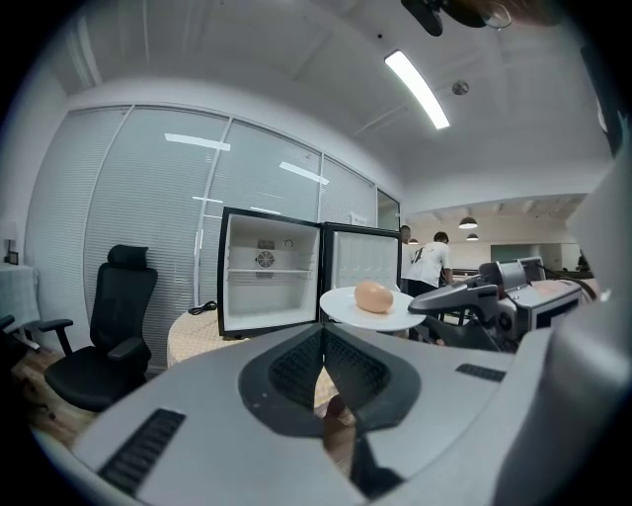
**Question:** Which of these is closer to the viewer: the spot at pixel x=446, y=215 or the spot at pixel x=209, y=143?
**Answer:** The spot at pixel x=209, y=143.

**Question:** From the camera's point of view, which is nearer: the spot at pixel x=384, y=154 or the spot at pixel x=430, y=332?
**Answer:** The spot at pixel x=430, y=332.

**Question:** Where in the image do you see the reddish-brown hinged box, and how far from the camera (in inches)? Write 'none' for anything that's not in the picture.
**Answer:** none

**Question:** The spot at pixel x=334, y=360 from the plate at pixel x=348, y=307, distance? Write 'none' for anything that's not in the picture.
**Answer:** Approximately 4.1 in.

